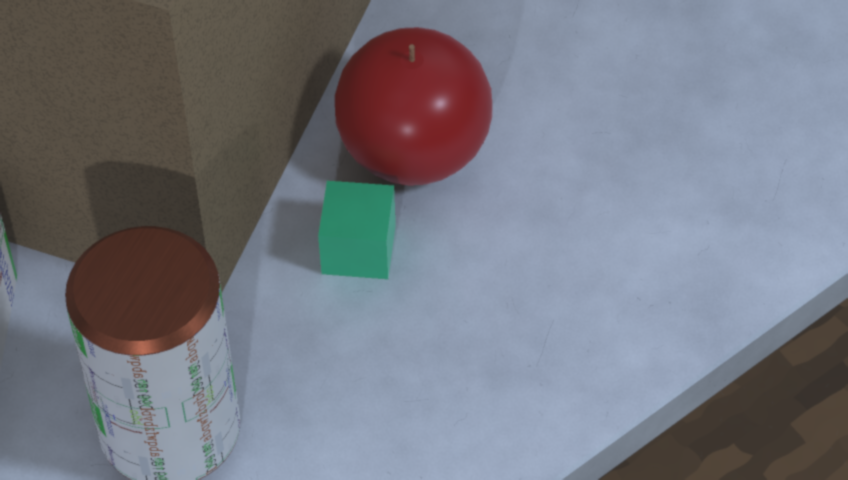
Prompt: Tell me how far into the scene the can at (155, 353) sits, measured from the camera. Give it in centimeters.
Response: 101.7 centimeters

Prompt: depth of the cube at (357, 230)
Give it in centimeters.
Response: 115.5 centimeters

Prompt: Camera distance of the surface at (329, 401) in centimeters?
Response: 113.9 centimeters

